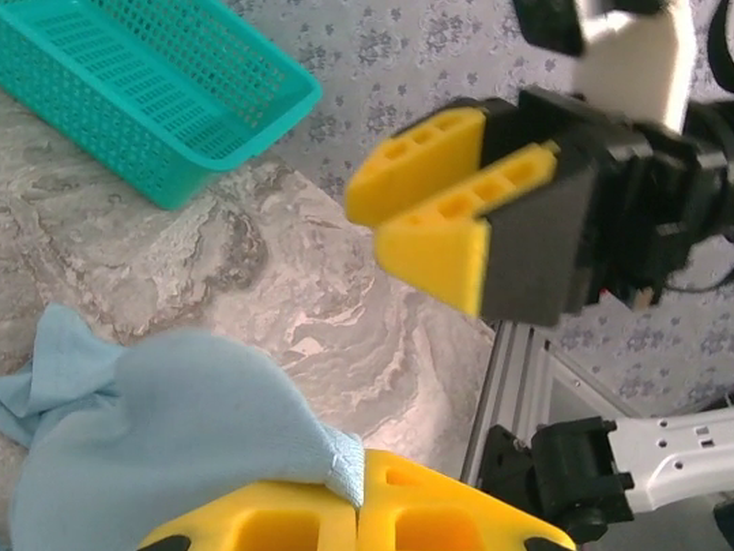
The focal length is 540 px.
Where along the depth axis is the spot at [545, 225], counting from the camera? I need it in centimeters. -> 16.5cm.
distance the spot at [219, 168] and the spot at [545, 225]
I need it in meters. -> 0.346m.
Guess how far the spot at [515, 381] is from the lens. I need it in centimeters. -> 68.1cm.
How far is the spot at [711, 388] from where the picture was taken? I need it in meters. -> 0.732m.
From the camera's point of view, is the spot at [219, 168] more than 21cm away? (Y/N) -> Y.
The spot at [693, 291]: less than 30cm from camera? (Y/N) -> N.
